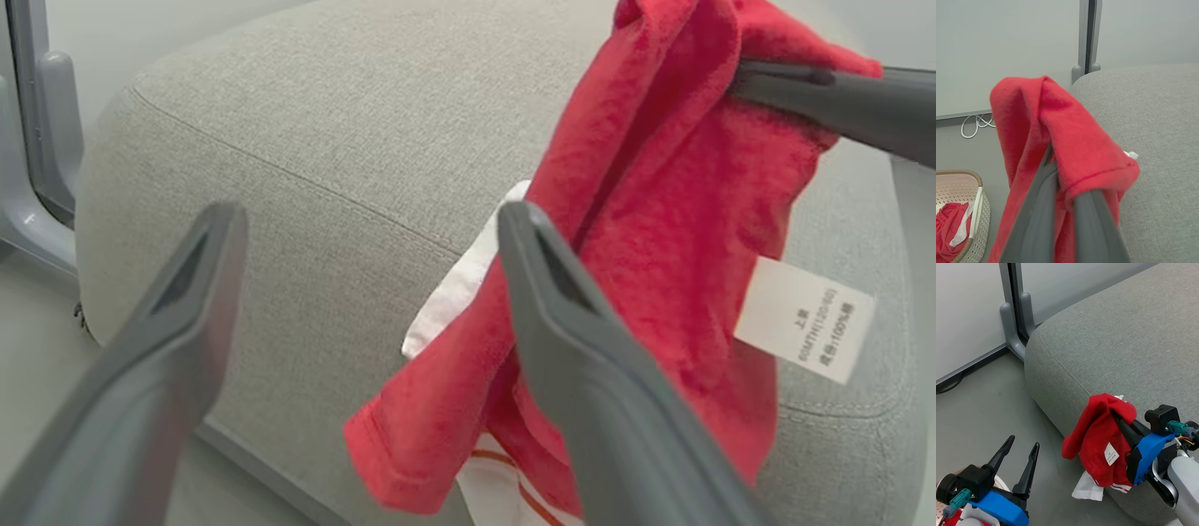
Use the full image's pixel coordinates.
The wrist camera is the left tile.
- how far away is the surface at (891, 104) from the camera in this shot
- Approximately 17.4 centimetres
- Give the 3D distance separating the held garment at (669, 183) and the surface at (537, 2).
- Approximately 49.2 centimetres
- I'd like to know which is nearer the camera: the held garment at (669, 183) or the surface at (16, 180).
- The held garment at (669, 183)
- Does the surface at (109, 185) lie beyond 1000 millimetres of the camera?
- Nope
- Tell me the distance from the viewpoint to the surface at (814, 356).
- Approximately 18.7 centimetres
